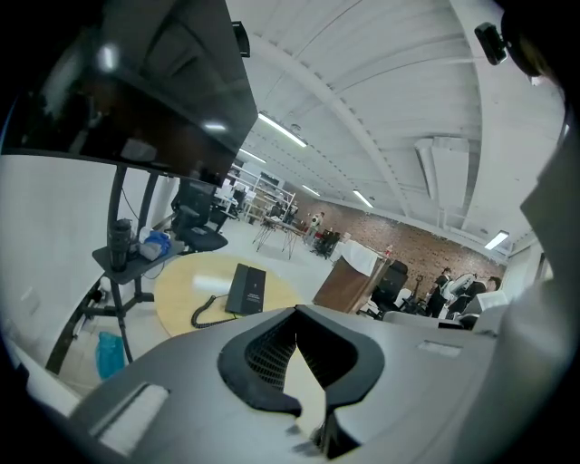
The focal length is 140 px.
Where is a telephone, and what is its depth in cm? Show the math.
Position in the image: (246, 290)
Endpoints: (230, 287), (264, 295)
Apparent size = √((264 − 230)² + (295 − 287)²) = 35 px
Real size ≈ 11.1 cm
Distance = focal length × real size ÷ apparent size = 140 × 11.1 ÷ 35 = 44.4 cm
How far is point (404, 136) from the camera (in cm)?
135.1
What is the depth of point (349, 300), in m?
1.183
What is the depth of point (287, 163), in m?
4.571
